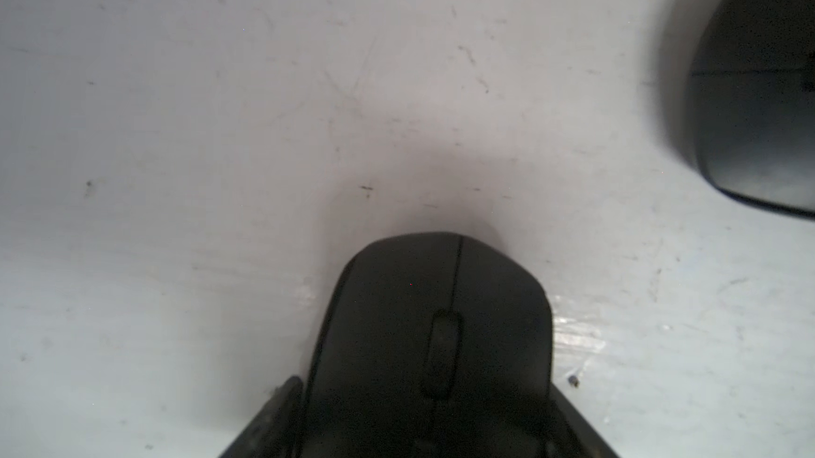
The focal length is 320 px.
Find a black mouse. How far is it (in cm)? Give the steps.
Position in the image: (470, 412)
Endpoints: (312, 365), (550, 365)
Apparent size = 550 − 312 = 238 px
Physical size ≈ 5.4 cm
Depth = focal length × physical size ÷ apparent size = 320 × 5.4 ÷ 238 = 7.3 cm
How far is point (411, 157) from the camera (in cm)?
8.3
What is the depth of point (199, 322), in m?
0.093
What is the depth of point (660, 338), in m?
0.091
